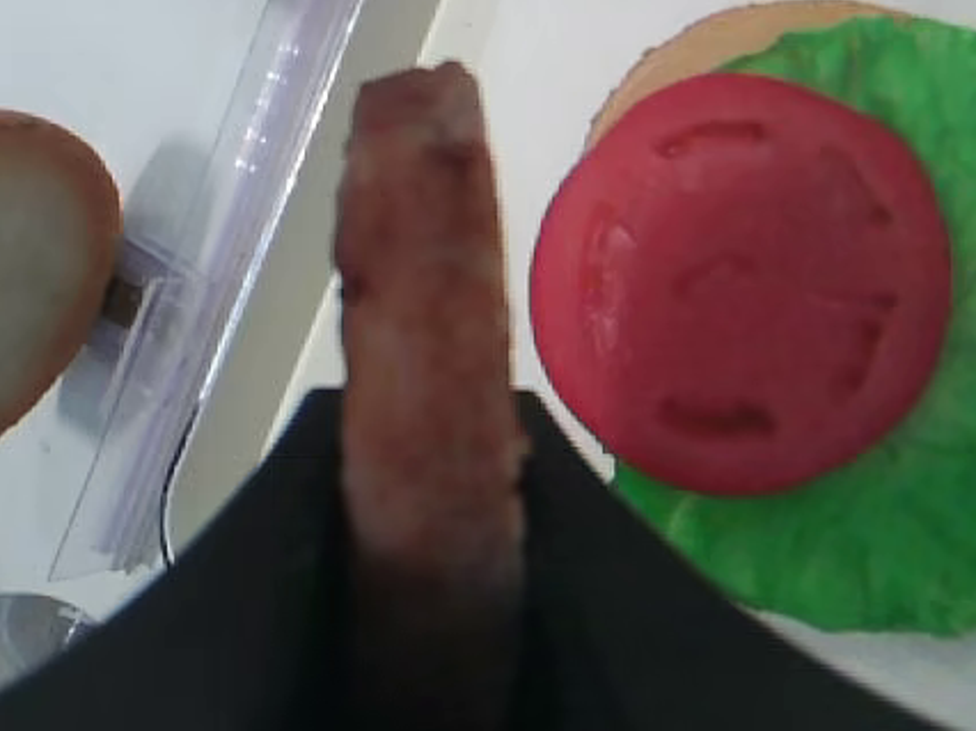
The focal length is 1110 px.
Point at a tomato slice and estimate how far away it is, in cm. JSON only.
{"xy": [741, 271], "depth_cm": 22.0}
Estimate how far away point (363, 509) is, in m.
0.088
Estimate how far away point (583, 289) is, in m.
0.230
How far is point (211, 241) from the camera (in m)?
0.316
